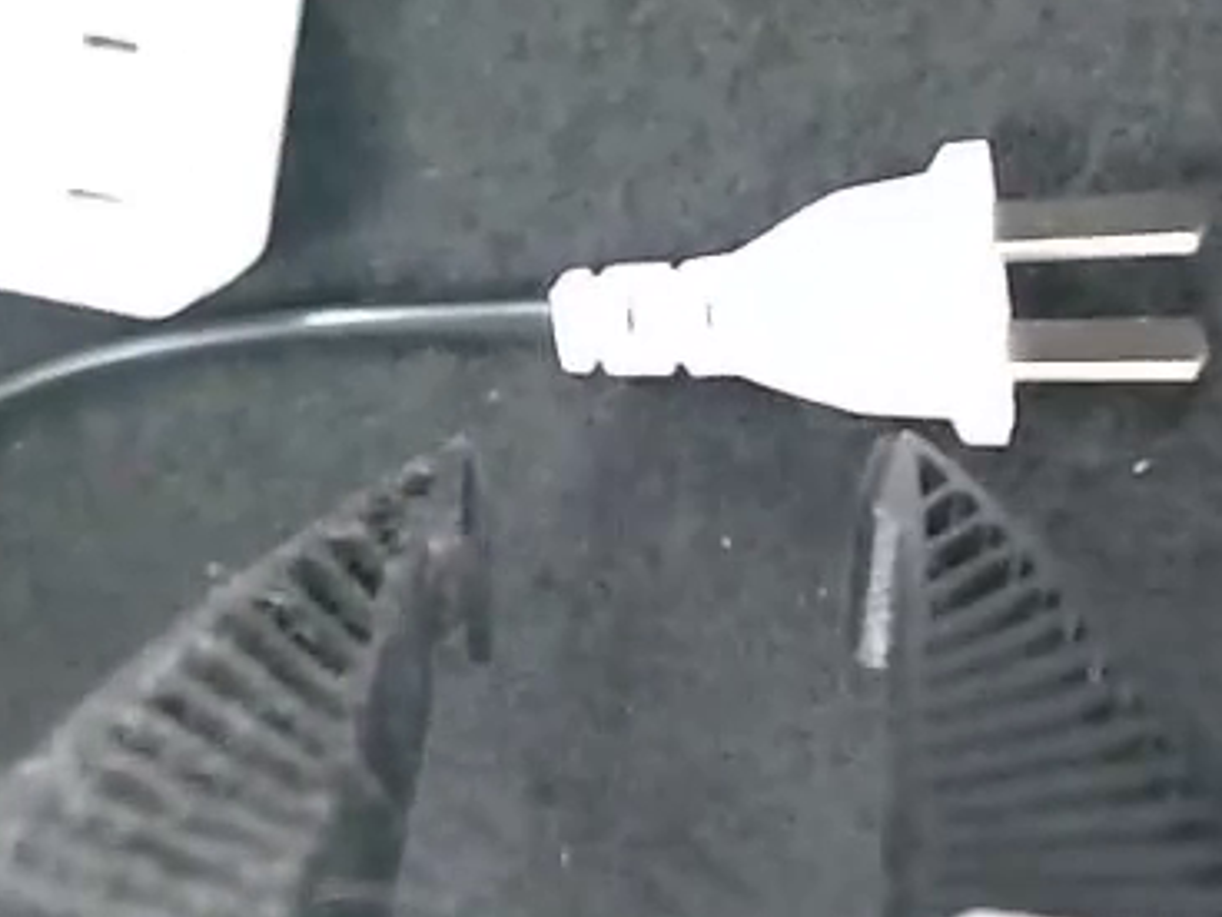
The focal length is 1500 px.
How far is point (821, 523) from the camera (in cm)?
13.7
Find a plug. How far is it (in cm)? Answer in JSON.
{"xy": [868, 307], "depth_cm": 12.6}
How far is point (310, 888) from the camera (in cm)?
8.5
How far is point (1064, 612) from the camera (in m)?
0.10
